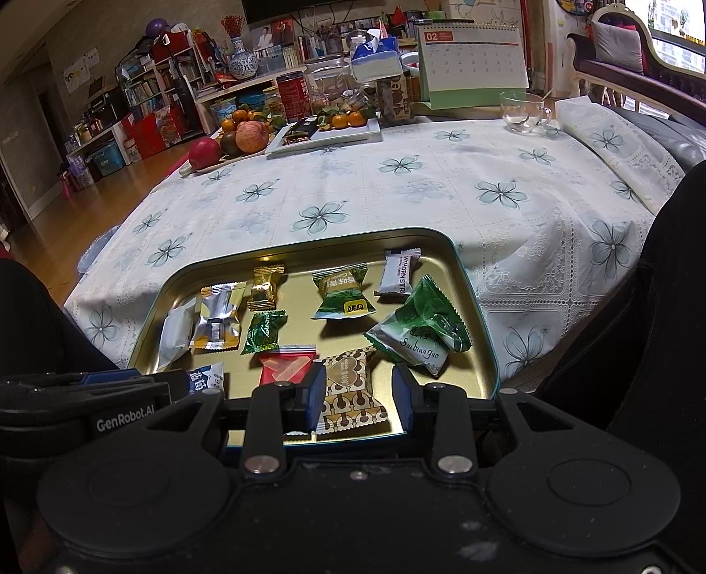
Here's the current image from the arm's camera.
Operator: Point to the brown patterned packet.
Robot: column 353, row 393
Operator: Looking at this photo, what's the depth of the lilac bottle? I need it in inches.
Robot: no lilac bottle visible
